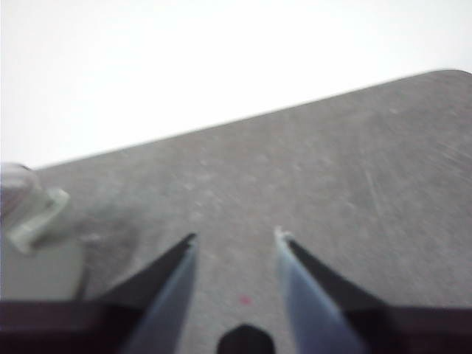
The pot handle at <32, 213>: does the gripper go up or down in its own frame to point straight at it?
Down.

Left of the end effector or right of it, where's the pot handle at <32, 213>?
Left.

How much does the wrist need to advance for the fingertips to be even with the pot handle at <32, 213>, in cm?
Around 17.2 cm.

